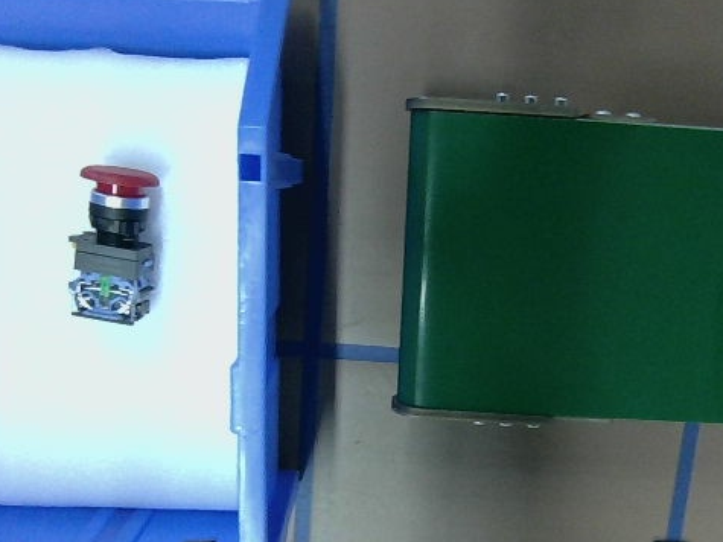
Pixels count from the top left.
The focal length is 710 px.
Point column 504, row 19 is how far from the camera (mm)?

401 mm

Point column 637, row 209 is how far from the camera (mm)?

347 mm

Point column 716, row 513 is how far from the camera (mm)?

440 mm

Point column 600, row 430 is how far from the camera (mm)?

434 mm

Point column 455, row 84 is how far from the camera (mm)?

406 mm

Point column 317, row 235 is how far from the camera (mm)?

418 mm

